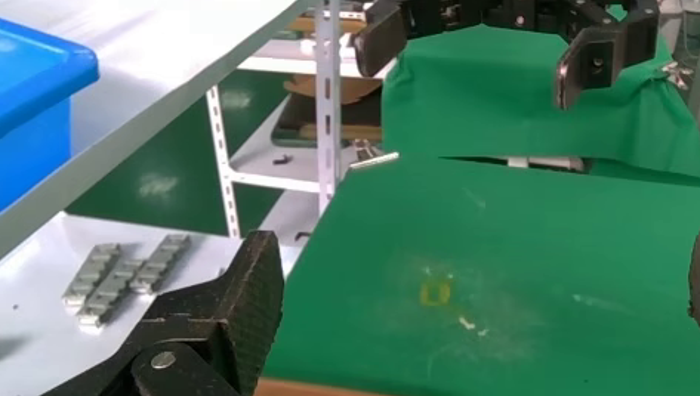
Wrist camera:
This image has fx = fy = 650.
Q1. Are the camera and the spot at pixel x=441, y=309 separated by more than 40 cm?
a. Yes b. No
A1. a. Yes

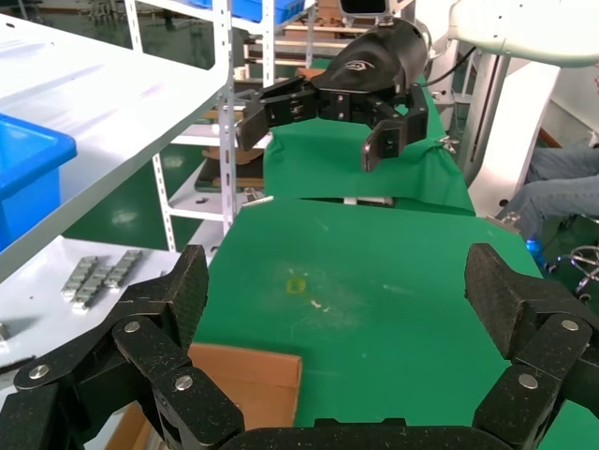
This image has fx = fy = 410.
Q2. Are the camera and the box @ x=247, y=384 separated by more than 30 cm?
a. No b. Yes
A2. b. Yes

